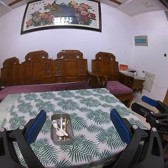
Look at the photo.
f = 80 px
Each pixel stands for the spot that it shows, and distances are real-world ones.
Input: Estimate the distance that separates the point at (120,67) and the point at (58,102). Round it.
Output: 1.7 meters
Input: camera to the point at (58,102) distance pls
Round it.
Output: 0.7 meters
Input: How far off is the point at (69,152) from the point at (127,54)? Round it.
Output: 2.3 meters
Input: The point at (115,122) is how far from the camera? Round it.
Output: 0.1 meters
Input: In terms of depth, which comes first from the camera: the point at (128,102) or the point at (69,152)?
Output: the point at (69,152)
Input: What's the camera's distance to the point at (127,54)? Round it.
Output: 1.8 meters
